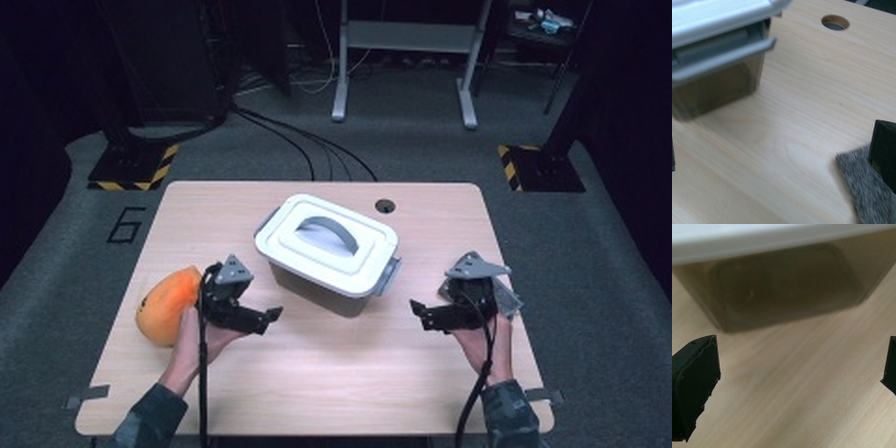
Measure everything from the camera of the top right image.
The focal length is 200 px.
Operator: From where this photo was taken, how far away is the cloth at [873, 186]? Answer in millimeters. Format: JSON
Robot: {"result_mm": 204}
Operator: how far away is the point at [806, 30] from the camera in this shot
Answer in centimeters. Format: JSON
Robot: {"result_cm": 35.7}
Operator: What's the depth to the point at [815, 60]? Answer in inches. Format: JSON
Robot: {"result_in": 12.4}
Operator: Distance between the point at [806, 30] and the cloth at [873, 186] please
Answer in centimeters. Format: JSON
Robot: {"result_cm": 26.4}
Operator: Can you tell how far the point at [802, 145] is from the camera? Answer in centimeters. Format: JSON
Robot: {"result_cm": 23.5}
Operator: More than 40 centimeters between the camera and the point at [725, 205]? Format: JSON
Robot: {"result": false}
